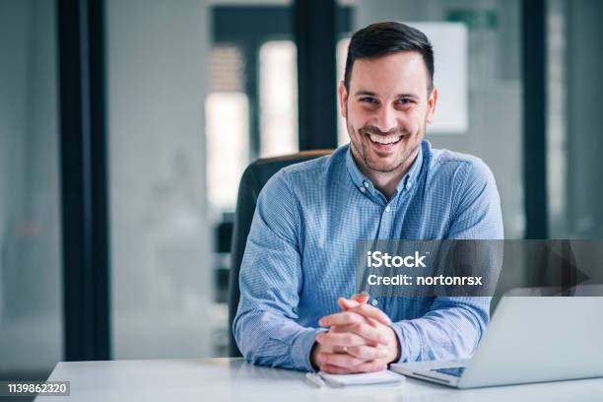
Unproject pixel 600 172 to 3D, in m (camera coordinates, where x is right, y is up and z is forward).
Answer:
(1.39, 0.13, 3.33)

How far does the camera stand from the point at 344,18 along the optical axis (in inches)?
121

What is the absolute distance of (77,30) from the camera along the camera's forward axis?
9.70 feet

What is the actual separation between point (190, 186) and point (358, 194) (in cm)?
165

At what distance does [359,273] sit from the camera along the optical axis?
1.28 meters

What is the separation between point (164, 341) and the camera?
3.15 meters

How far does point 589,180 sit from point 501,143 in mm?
486

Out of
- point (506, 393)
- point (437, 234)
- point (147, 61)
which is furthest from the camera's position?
point (147, 61)

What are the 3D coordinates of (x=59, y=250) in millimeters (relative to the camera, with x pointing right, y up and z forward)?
(-1027, -211, 3031)

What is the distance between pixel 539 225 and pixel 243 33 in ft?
5.27

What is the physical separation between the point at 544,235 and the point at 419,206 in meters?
1.95

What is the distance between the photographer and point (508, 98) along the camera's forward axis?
3.23m

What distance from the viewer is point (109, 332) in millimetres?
3074

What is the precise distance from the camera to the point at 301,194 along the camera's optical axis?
1.59m

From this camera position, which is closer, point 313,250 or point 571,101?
point 313,250

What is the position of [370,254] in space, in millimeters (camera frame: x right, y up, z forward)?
(122, -94, 1253)

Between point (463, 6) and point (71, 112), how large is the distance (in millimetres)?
1756

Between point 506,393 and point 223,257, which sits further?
point 223,257

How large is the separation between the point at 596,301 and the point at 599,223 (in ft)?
7.84

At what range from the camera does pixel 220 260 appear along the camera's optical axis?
3141mm

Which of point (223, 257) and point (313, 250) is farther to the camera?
point (223, 257)

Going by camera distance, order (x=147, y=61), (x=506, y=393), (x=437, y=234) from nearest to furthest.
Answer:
(x=506, y=393) → (x=437, y=234) → (x=147, y=61)

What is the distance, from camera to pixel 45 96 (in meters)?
3.00
